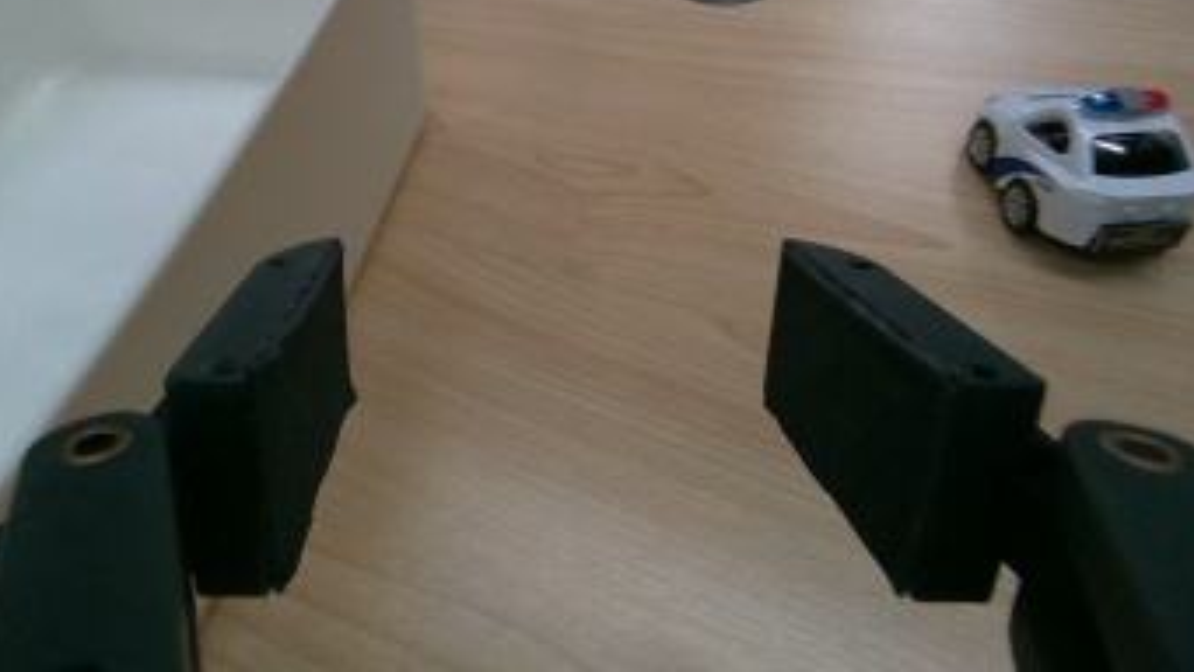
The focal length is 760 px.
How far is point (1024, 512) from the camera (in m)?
0.069
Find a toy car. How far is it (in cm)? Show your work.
Pixel: (1090, 166)
Edges: (1087, 92), (1087, 250)
Size in pixels = 250 - 92 = 158 px
Real size ≈ 4.3 cm
Depth = focal length × real size / size in pixels = 760 × 4.3 / 158 = 20.7 cm
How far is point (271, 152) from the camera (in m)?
0.160
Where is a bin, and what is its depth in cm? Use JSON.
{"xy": [15, 180], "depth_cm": 29.0}
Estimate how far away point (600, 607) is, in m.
0.172
